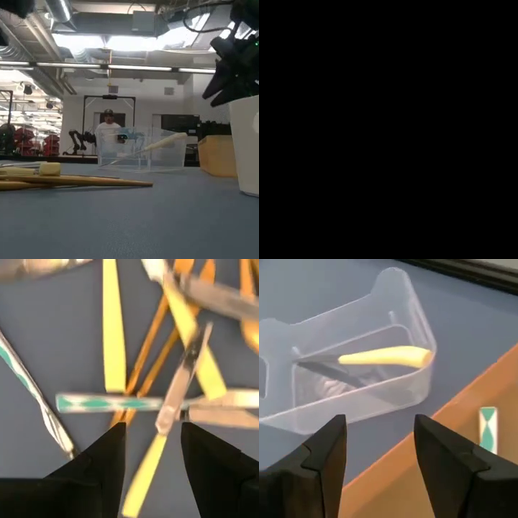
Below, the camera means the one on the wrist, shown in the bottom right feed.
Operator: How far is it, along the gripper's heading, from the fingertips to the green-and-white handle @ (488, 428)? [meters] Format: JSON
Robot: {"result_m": 0.092}
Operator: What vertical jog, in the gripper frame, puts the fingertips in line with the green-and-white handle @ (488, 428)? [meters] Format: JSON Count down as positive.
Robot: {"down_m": 0.056}
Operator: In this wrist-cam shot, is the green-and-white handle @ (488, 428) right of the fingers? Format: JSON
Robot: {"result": true}
